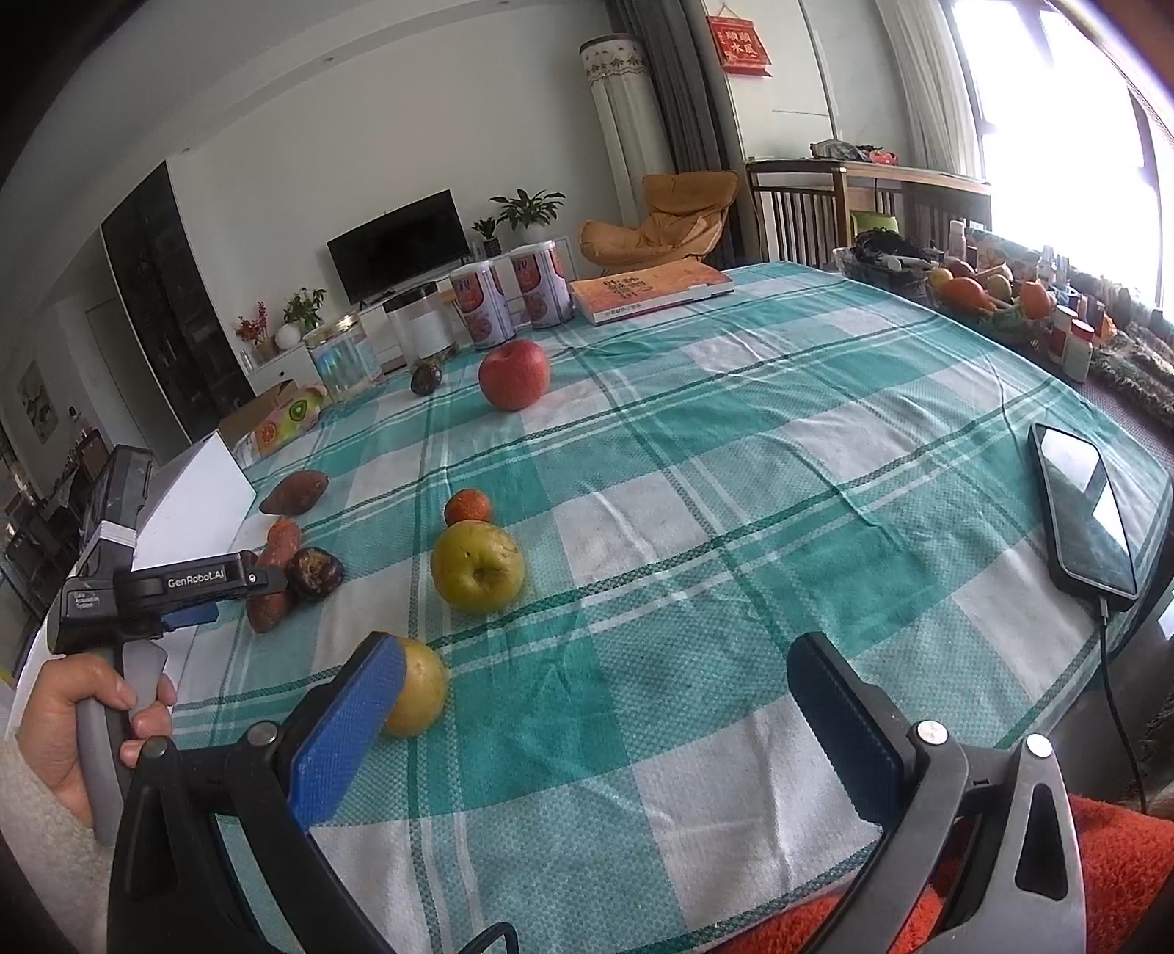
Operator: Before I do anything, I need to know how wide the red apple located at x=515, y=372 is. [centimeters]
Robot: It measures about 6.6 cm.
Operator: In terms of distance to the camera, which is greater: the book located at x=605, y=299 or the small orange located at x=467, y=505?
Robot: The more distant is the book.
